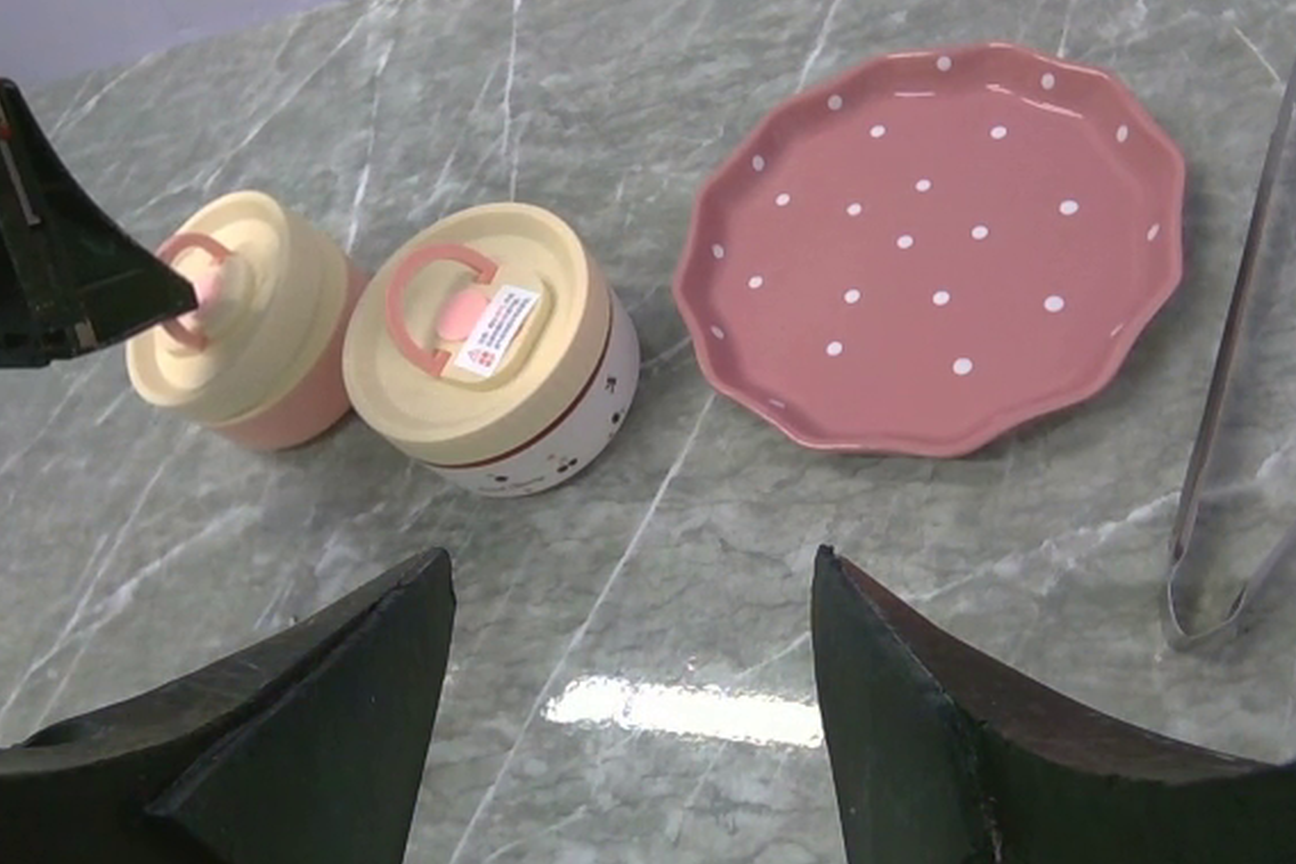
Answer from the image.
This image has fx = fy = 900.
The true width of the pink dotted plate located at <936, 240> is 0.193 m.
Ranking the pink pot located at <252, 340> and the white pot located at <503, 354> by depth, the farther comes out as the pink pot.
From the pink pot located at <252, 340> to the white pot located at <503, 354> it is 0.139 m.
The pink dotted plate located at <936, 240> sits 0.365 m from the camera.
